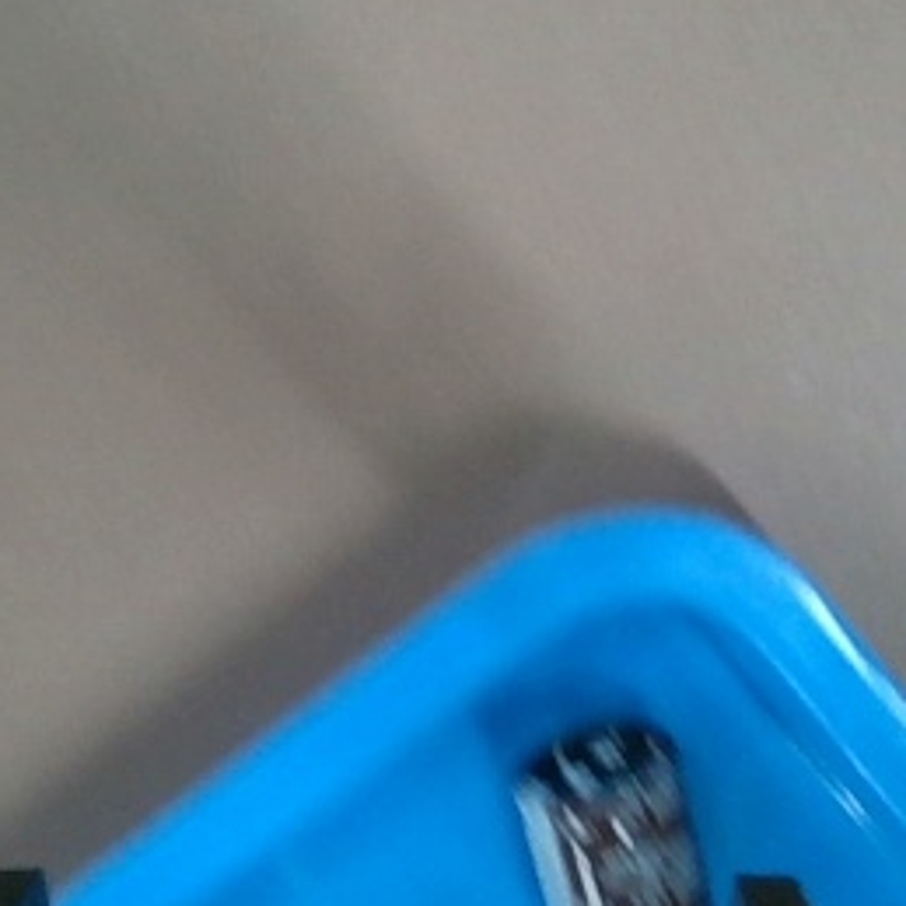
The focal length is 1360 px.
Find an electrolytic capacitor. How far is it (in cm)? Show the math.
Position in the image: (596, 795)
Edges: (548, 895), (698, 857)
Size in the image = √((698 − 548)² + (895 − 857)²) = 155 px
Actual size ≈ 2.7 cm
Distance from the camera = focal length × actual size / size in the image = 1360 × 2.7 / 155 = 23.7 cm
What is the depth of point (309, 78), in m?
0.230
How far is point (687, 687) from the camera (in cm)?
24.9
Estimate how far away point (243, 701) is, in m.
0.261
